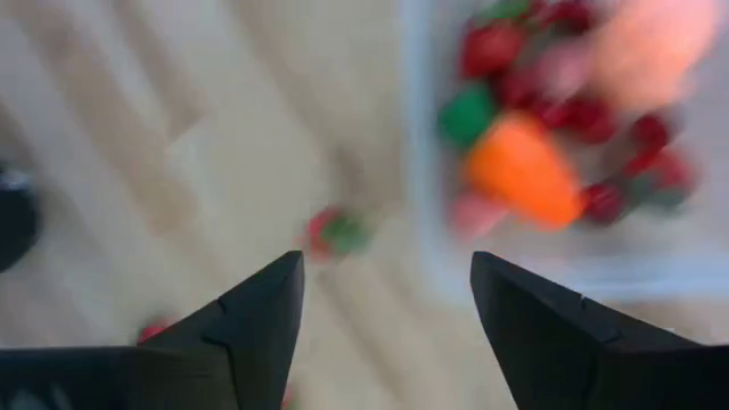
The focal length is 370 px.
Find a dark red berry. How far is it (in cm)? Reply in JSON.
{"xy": [606, 203], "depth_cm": 21.2}
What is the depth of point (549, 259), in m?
0.228
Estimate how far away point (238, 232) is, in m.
0.260
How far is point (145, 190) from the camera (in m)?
0.259
